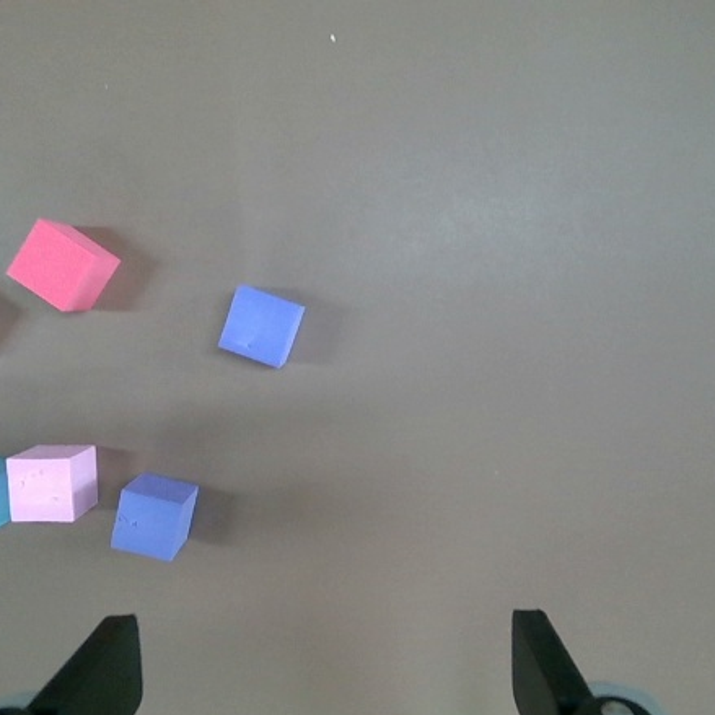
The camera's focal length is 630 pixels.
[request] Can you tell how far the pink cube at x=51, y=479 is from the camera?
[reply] Around 59.3 cm.
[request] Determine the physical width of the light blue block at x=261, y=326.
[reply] Around 6.2 cm.
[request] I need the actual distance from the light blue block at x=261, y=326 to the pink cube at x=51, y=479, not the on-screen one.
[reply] Around 24.9 cm.
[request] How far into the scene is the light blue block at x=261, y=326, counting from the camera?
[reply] Around 57.2 cm.
